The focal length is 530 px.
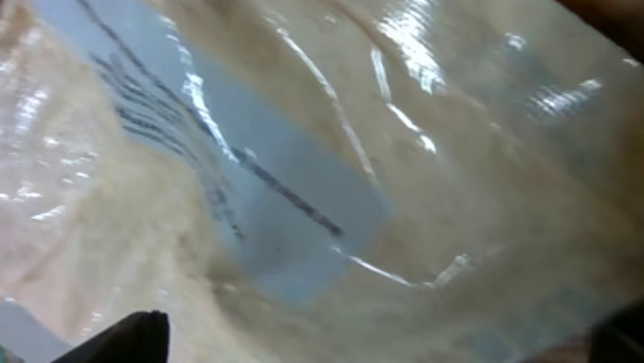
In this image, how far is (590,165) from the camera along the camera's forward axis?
0.071 meters

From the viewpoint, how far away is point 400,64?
0.076 meters

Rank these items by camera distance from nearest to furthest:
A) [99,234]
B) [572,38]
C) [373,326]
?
[572,38]
[373,326]
[99,234]

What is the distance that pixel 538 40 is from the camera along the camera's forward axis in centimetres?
6.9

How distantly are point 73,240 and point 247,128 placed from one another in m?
0.085

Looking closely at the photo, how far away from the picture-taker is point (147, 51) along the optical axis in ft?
0.287

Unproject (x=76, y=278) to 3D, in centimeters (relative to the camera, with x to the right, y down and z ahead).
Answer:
(-6.7, 2.6, 15.5)

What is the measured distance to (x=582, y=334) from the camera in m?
0.095

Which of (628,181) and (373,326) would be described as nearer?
(628,181)

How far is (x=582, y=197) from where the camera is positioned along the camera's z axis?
2.87 inches

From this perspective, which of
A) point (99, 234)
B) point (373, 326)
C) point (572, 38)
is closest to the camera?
point (572, 38)

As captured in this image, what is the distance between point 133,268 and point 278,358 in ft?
0.139

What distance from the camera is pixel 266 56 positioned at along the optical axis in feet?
0.265

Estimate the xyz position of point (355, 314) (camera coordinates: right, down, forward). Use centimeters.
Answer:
(0.7, 2.5, 10.3)

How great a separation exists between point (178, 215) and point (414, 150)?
0.059 meters

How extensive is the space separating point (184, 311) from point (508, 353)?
7.5cm

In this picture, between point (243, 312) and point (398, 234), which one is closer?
point (398, 234)

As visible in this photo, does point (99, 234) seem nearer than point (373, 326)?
No

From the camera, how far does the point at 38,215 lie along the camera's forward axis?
0.493 ft

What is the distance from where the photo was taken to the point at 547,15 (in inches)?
2.72

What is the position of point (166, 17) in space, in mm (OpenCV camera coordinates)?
(-24, -26, 84)

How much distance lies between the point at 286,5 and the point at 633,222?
0.060m
